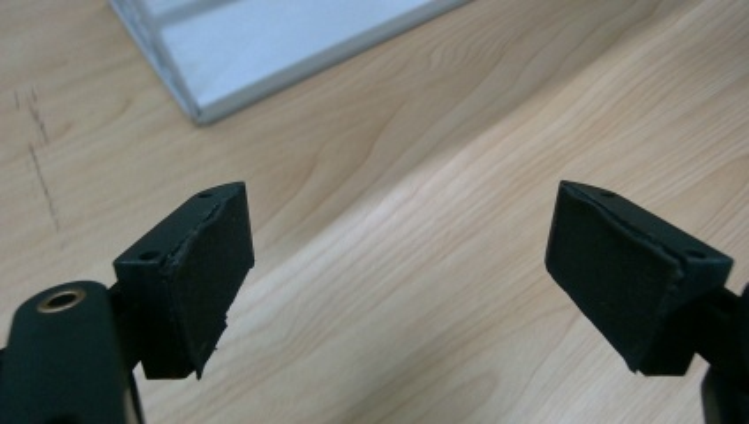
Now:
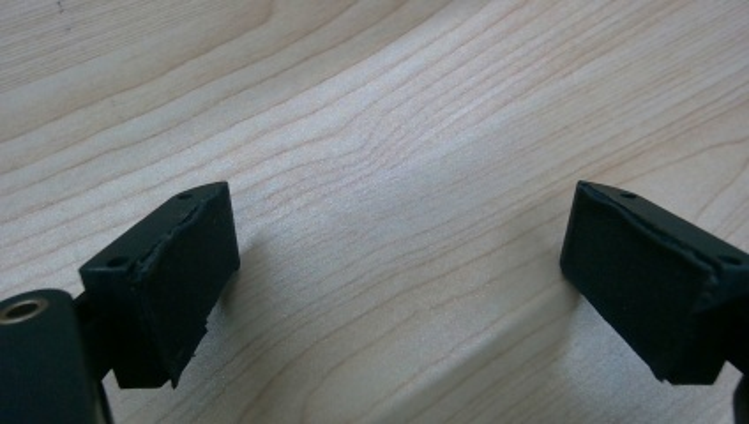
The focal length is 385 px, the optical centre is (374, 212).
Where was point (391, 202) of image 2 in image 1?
[309, 382]
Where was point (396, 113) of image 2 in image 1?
[314, 302]
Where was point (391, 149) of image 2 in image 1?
[310, 334]
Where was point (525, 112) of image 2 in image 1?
[413, 291]
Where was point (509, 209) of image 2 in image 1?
[398, 380]
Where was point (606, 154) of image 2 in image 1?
[474, 323]
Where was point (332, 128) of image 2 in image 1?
[266, 319]
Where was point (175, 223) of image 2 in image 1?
on the gripper
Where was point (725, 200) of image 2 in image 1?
[560, 356]
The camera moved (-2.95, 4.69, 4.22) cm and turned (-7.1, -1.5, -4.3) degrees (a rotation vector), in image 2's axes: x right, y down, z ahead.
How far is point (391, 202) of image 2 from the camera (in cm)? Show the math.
Match in image 1: (309, 382)
Lens distortion: small
With the camera's turn undone = (309, 382) rotated by (7.1, 1.5, 4.3) degrees = (312, 323)
Shift in y = 323 - 202 = 121 px
Pixels from centre = 323 - 212 = 111 px
Depth = (focal length * move down - pixels from centre * move ahead) / shift = (385 * 4.69 - 111 * 4.22) / 121 = (1805.65 - 468.42) / 121 = 1337.23 / 121 = 11.1 cm
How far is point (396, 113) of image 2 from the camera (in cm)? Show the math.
Match in image 1: (314, 302)
Lens distortion: small
With the camera's turn undone = (314, 302) rotated by (7.1, 1.5, 4.3) degrees = (321, 248)
Shift in y = 248 - 113 = 135 px
Pixels from centre = 248 - 212 = 36 px
Depth = (focal length * move down - pixels from centre * move ahead) / shift = (385 * 4.69 - 36 * 4.22) / 135 = (1805.65 - 151.92) / 135 = 1653.73 / 135 = 12.2 cm
